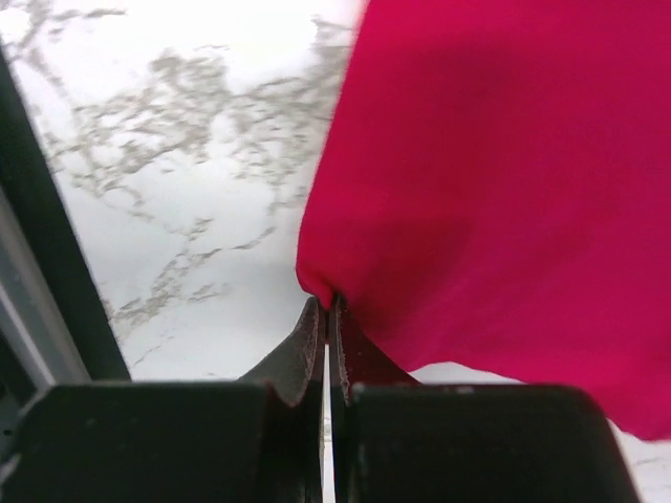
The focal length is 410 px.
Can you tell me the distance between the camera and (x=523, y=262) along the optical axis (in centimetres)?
13.5

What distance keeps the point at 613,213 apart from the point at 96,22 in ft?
0.505

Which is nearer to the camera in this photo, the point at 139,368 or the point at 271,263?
the point at 271,263

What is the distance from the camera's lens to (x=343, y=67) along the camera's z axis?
0.105 metres

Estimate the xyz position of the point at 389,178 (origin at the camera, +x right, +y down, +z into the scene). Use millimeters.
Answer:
(17, -22, 122)

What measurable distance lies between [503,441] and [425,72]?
0.096 metres

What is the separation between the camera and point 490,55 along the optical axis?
0.101m

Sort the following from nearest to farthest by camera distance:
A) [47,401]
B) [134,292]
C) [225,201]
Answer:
[47,401] → [225,201] → [134,292]

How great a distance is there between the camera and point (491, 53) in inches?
3.96

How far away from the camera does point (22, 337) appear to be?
0.175 m

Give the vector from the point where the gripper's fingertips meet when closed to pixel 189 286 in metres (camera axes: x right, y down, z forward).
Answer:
(-0.052, -0.008, 0.003)

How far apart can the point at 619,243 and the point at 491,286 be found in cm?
4.1

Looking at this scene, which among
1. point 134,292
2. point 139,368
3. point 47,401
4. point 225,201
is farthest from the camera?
point 139,368

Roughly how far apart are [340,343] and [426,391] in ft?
0.225

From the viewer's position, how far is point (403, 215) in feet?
0.419

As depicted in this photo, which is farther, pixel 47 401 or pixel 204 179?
pixel 204 179

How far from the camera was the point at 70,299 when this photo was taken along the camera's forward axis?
0.568ft

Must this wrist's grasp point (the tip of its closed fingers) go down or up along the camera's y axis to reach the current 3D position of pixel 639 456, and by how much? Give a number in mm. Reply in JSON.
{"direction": "down", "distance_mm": 79}

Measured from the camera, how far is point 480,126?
112 millimetres

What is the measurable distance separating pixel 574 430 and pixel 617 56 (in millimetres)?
104

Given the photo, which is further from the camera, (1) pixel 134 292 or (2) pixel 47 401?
(1) pixel 134 292

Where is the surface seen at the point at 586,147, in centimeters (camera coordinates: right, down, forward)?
(7.0, -2.9, 11.2)

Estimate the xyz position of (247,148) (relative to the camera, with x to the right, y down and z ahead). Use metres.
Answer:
(-0.025, -0.030, 0.119)

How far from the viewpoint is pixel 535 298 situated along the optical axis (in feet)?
0.473

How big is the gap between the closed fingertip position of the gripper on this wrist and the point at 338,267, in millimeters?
19

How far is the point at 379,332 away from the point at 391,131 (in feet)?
0.248

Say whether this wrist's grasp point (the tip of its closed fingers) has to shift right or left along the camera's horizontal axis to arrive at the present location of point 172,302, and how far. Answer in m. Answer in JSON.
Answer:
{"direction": "left", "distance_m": 0.060}
